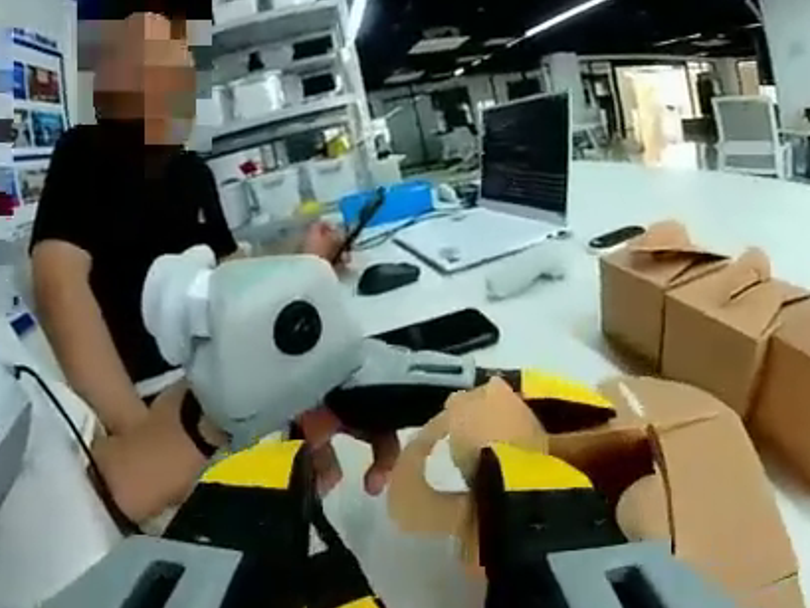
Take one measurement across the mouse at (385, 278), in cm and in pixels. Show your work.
Physical size ≈ 9.6 cm
Edge pixels: (358, 281), (419, 275)
Size in the image = sqrt((419 - 358)^2 + (281 - 275)^2) = 61 px
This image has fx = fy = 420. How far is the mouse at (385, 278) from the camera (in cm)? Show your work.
Distance = focal length * physical size / size in the image = 420 * 9.6 / 61 = 66.1 cm
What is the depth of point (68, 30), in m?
1.518
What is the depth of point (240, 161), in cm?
384.2
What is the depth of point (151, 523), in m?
0.264
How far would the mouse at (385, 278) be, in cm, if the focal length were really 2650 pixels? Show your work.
Distance = focal length * physical size / size in the image = 2650 * 9.6 / 61 = 417.0 cm
